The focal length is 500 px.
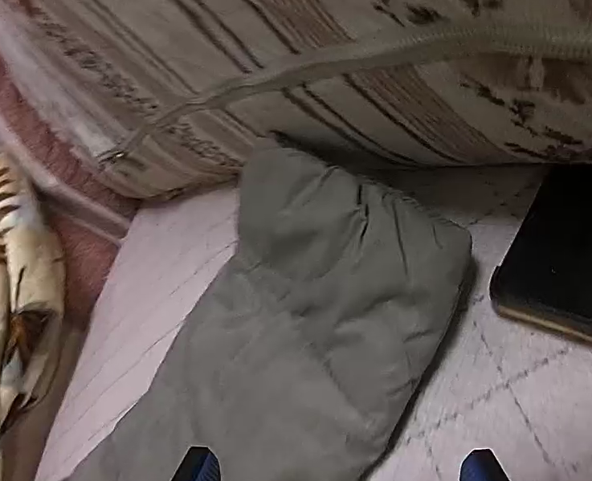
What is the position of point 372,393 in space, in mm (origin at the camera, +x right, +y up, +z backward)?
(25, -50, -155)

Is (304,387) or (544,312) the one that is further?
(304,387)

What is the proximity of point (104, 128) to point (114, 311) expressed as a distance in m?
0.15

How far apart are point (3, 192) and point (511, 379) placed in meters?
0.53

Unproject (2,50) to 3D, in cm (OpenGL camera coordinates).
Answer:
(-29.0, 20.1, -40.2)

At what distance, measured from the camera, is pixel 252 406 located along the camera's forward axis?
0.20 metres

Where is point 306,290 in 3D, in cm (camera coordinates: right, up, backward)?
(0.4, -2.0, -20.0)

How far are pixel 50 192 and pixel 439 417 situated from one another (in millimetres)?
537

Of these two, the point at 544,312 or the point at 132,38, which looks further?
the point at 132,38

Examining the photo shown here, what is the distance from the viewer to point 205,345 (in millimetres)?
235

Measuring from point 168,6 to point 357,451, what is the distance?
0.591 ft

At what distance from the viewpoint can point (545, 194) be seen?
0.504ft

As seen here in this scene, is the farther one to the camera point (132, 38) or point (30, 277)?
point (30, 277)

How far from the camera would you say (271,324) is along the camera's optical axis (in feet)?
0.70

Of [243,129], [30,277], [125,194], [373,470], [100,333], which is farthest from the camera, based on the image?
[125,194]

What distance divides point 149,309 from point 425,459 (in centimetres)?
25.4

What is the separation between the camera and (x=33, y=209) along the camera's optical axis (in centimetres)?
50.1

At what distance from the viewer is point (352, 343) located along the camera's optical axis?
0.17 meters

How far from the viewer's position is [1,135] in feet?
1.65

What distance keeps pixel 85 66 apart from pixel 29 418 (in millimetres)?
361

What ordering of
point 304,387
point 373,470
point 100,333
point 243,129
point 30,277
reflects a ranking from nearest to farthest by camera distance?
point 373,470 → point 304,387 → point 243,129 → point 100,333 → point 30,277

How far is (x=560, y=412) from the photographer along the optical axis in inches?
4.59

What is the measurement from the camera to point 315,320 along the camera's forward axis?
191mm
